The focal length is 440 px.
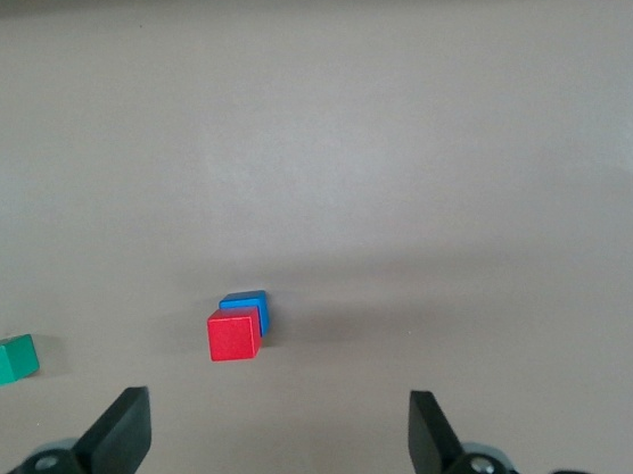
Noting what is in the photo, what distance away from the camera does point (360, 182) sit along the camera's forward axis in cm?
56.0

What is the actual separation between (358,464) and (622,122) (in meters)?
0.558

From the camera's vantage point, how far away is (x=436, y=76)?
550mm

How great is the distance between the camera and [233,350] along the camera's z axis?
0.478m

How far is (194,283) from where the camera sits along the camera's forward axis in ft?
1.880

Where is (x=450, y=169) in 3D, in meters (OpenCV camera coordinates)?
(0.169, -0.085, 0.558)

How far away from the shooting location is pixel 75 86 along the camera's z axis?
0.556 m

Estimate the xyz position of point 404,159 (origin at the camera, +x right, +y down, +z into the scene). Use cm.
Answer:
(11.1, -9.8, 55.7)

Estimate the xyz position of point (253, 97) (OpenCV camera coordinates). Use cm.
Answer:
(-8.0, -17.6, 55.4)

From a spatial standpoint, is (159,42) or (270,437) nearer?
(159,42)

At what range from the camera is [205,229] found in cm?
56.8

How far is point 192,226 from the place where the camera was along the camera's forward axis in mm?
568

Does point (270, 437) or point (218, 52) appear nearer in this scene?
point (218, 52)

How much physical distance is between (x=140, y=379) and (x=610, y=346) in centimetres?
62.1

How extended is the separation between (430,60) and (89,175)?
1.503 feet

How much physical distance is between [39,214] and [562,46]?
2.296 ft

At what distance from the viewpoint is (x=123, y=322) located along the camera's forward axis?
0.578 metres

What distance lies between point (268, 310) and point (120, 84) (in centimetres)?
34.6

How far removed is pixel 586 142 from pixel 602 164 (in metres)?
0.034

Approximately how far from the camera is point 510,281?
56.7cm
